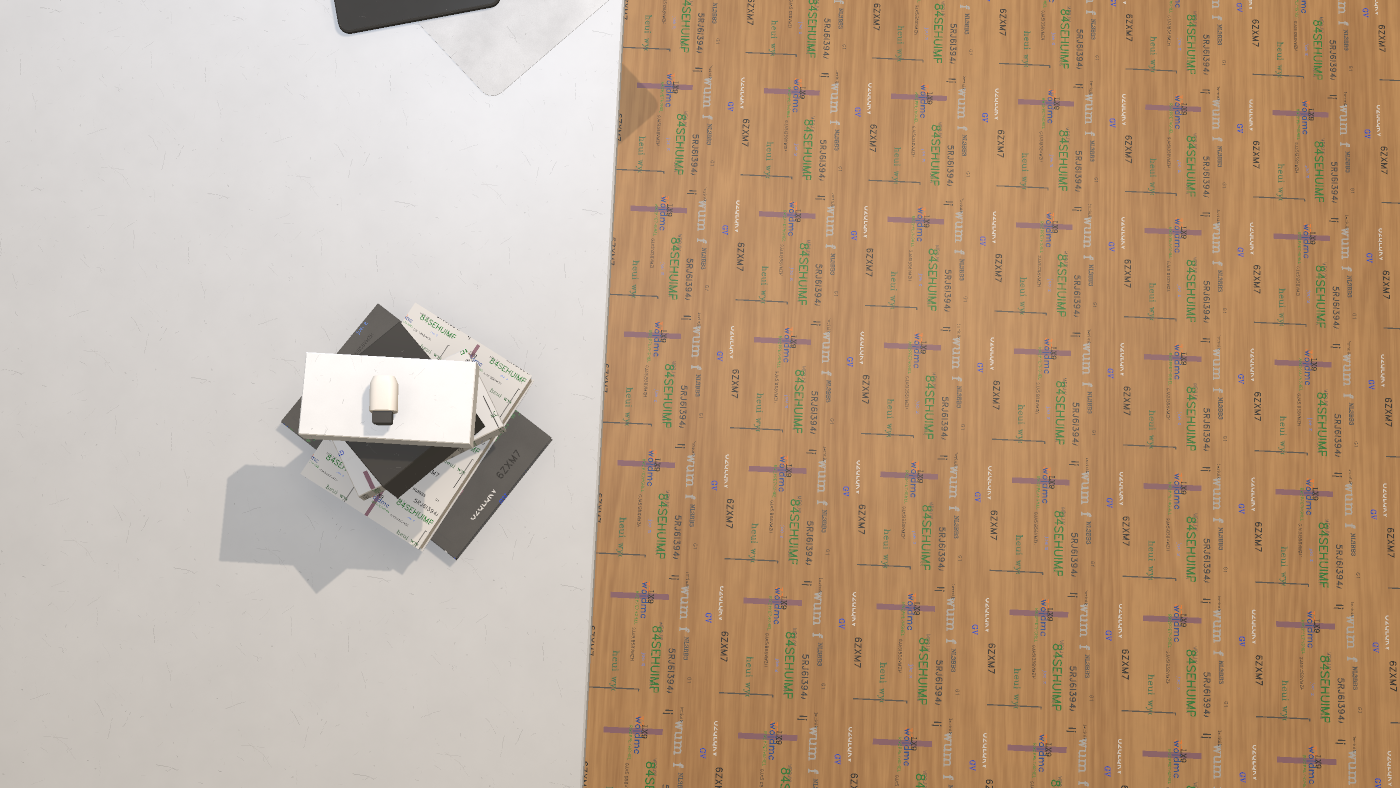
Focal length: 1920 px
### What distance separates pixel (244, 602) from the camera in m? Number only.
1.77

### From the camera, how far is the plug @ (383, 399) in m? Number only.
1.60

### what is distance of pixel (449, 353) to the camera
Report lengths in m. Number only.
1.77

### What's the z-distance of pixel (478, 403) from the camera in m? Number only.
1.73

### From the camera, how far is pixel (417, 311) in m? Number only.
1.78

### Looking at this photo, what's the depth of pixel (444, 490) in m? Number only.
1.75

